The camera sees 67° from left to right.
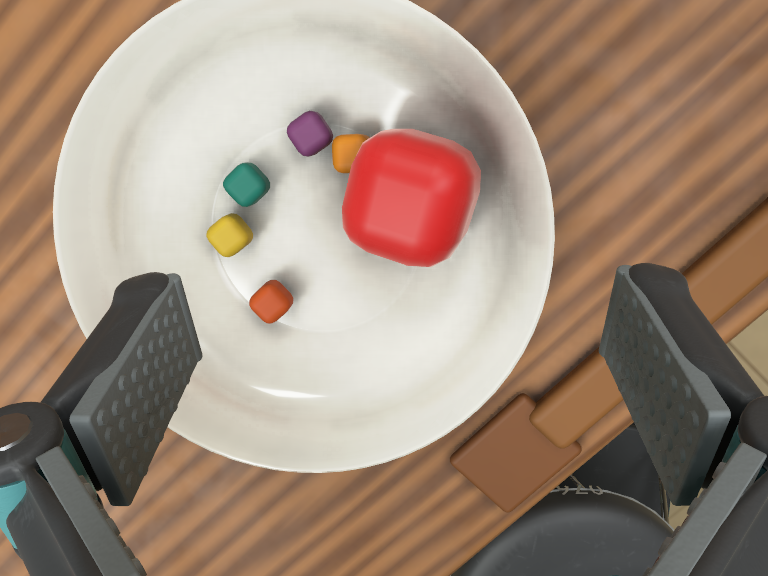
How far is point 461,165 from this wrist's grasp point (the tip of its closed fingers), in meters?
0.116

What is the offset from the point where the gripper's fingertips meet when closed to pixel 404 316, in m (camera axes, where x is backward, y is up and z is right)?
(-0.172, -0.010, 0.008)

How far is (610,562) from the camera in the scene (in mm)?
719

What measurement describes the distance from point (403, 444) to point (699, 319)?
0.626 feet

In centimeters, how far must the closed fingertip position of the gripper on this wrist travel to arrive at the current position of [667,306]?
5.7

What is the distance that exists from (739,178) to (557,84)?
0.344 ft

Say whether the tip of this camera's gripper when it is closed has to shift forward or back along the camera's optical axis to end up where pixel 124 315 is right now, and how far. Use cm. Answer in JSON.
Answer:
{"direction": "back", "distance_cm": 1.9}

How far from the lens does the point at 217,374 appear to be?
308 mm

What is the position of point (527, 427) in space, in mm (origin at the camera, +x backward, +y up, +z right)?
(-324, -78, 80)

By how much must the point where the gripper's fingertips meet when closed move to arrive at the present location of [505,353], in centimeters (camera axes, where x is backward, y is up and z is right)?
(-13.4, -2.5, 5.3)

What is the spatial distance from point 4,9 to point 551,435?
35.6 cm

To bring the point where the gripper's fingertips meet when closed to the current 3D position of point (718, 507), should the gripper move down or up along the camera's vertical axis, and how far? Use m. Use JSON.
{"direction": "down", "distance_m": 0.024}

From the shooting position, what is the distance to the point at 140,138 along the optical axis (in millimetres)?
276

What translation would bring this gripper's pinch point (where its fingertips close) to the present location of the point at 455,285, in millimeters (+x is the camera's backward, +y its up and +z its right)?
(-163, 7, 34)

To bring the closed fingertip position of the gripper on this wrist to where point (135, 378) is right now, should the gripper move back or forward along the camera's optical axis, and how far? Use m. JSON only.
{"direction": "back", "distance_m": 0.027}

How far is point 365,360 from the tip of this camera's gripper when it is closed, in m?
0.180

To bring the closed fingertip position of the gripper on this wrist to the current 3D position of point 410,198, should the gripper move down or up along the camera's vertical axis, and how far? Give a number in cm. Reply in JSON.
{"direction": "up", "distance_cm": 4.1}

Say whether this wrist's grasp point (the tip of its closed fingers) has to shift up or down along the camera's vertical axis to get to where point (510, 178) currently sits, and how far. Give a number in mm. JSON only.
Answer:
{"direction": "up", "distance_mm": 55}

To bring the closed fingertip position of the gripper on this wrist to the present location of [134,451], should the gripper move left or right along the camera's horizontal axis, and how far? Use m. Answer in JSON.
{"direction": "left", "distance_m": 0.050}

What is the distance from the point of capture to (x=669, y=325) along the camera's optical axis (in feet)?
0.355
